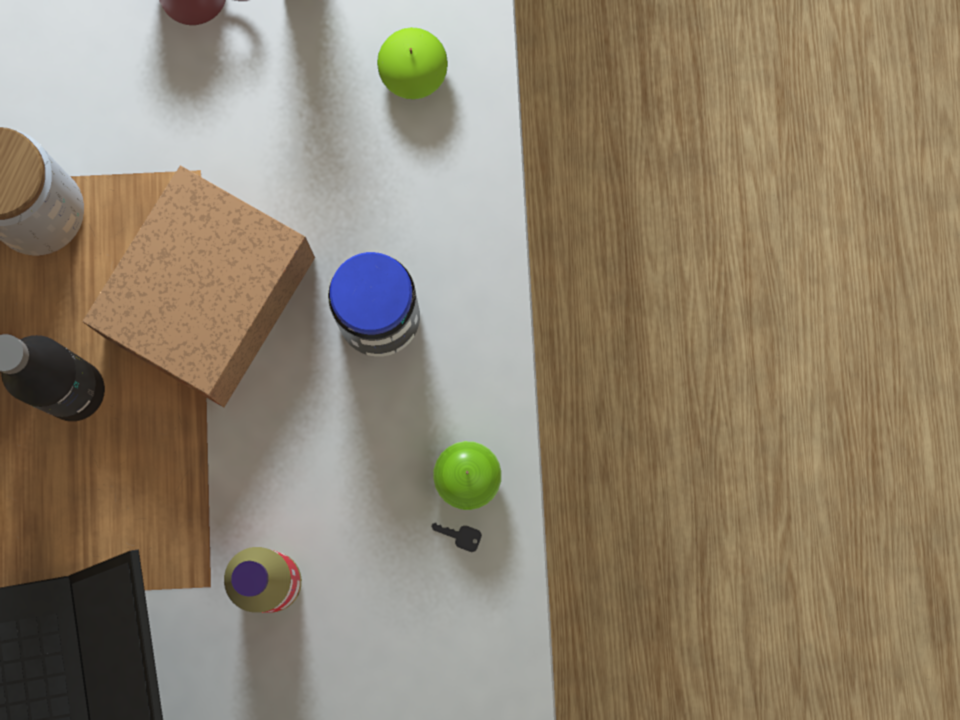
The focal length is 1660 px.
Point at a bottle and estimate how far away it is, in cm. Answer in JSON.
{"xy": [262, 580], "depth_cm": 140.5}
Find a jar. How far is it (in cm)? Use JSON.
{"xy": [374, 303], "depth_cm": 146.6}
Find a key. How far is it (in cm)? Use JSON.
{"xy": [461, 536], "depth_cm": 155.9}
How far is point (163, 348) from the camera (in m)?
1.496
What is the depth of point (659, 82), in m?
2.577
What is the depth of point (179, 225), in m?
1.513
